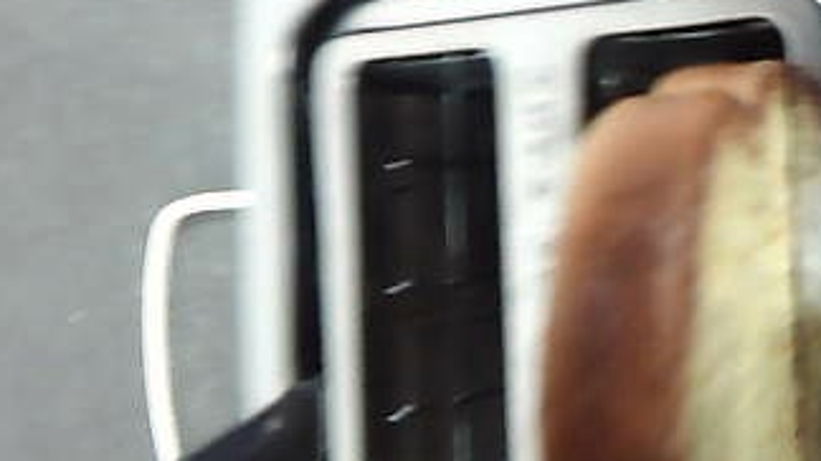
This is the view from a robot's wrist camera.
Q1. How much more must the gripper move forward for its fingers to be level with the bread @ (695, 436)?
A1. 15 mm

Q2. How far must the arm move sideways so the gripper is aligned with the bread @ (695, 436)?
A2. right: 16 mm

